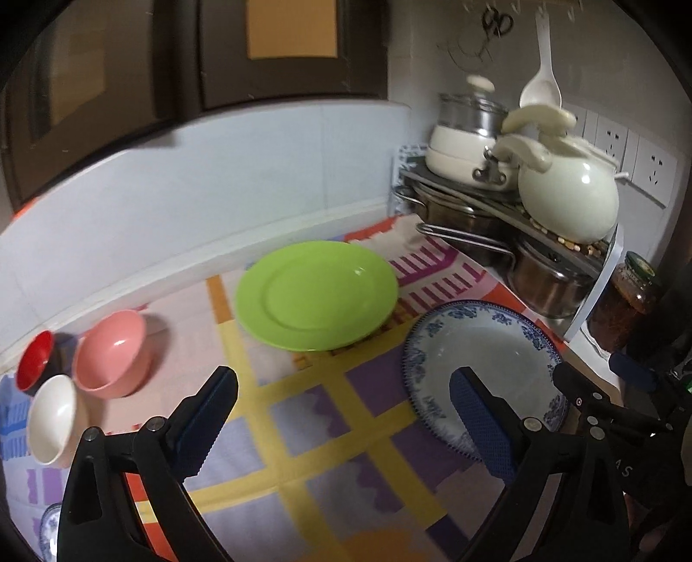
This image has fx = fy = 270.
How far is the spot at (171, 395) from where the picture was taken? Approx. 24 centimeters
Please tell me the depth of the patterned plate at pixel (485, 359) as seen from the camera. Approx. 27 centimeters
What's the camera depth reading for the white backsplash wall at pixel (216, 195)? Approx. 33 centimeters
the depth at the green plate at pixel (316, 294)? Approx. 36 centimeters
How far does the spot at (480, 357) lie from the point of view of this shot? Approx. 27 centimeters
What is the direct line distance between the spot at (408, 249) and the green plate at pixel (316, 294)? Approx. 19 centimeters
